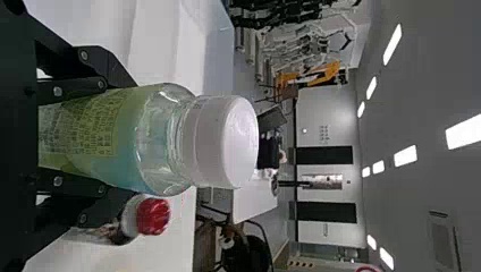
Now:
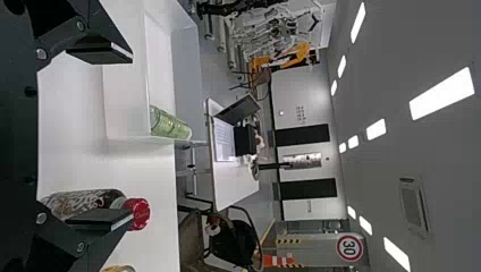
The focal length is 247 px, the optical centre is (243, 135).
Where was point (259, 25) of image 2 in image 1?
[289, 41]
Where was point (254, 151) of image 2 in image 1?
[277, 165]
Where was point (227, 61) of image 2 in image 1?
[255, 74]
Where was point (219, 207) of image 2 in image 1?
[236, 220]
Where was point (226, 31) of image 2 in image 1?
[256, 44]
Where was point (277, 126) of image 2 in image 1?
[299, 143]
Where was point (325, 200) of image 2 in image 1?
[343, 225]
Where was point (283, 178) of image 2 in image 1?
[300, 197]
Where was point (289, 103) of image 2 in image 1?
[313, 122]
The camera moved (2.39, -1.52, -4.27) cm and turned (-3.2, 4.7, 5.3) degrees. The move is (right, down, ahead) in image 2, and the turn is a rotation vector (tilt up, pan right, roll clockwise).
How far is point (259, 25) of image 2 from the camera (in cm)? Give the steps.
Same point in image 1: (289, 41)
Lens distortion: small
Without the rotation = (289, 41) rotated by (3.2, -4.7, -5.3) degrees = (260, 23)
Parallax in y = 23 - 25 = -2 px, too small to triangulate
Estimated depth ~ 476.1 cm
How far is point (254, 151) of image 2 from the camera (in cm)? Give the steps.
Same point in image 1: (277, 165)
Lens distortion: small
Without the rotation = (277, 165) rotated by (3.2, -4.7, -5.3) degrees = (258, 149)
Parallax in x = 258 - 254 = 4 px, too small to triangulate
Estimated depth ~ 162.9 cm
